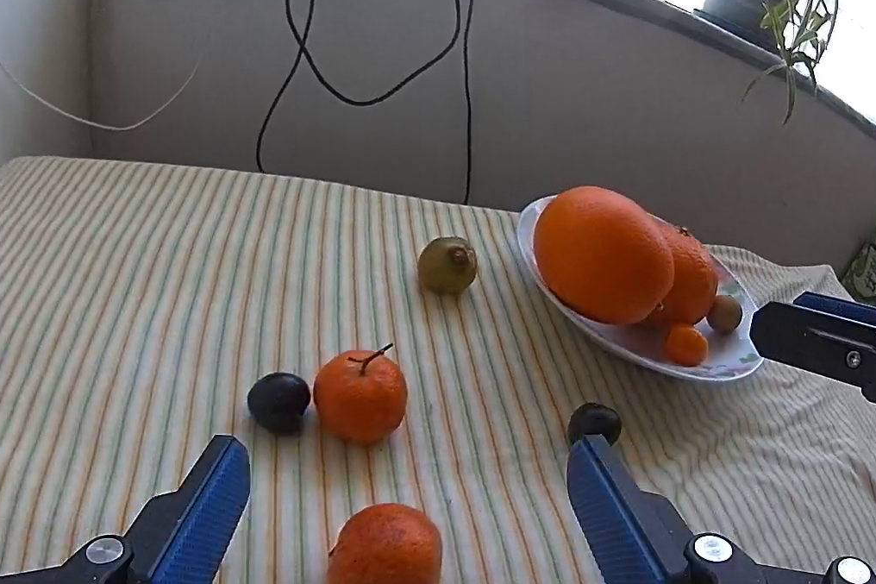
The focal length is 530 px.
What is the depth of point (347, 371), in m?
0.200
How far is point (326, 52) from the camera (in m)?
0.467
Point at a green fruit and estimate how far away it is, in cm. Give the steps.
Pixel: (450, 260)
Edge pixels: (418, 266), (476, 266)
Apparent size = 476 - 418 = 58 px
Physical size ≈ 3.1 cm
Distance = focal length * physical size / apparent size = 530 * 3.1 / 58 = 28.3 cm
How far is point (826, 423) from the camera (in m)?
0.273
